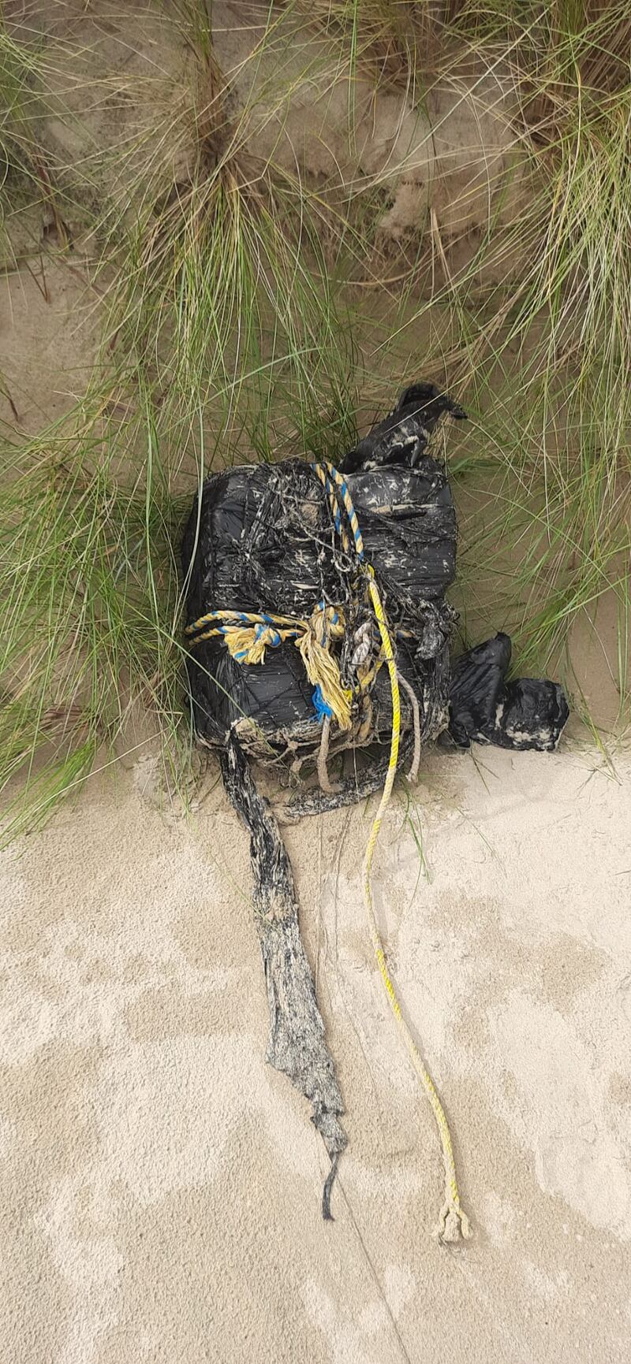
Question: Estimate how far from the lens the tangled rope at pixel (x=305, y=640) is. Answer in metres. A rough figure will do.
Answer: Around 1.63 metres.

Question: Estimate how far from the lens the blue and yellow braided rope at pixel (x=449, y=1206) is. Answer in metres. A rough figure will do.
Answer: Around 1.33 metres.

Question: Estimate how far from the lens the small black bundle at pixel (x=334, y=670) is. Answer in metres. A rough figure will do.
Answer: Around 1.61 metres.

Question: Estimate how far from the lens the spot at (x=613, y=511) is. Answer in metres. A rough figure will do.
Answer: Around 1.99 metres.

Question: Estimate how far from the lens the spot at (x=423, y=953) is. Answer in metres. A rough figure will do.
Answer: Around 1.54 metres.

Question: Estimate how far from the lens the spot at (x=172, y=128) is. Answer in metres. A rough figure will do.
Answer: Around 1.77 metres.

